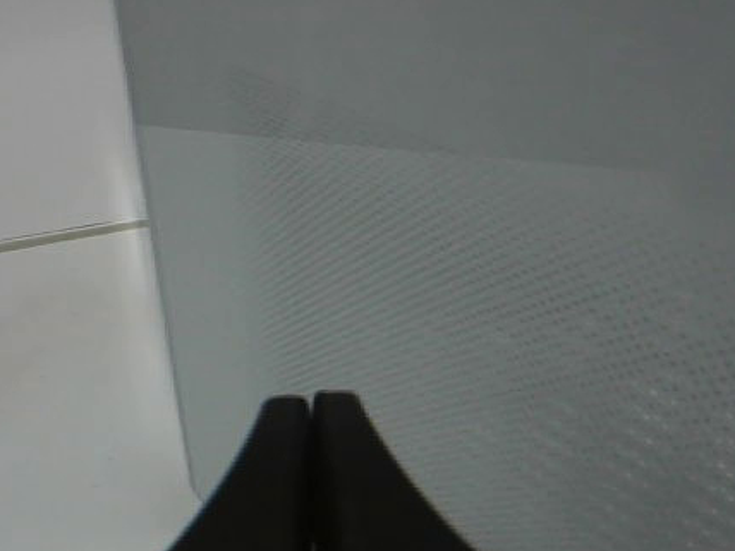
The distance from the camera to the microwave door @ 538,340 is 163 millimeters.
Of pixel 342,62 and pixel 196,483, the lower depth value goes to pixel 342,62.
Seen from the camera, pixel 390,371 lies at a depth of 201 millimeters.
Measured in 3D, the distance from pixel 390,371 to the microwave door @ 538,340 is 47 millimeters.
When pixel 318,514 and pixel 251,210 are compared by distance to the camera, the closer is pixel 318,514.
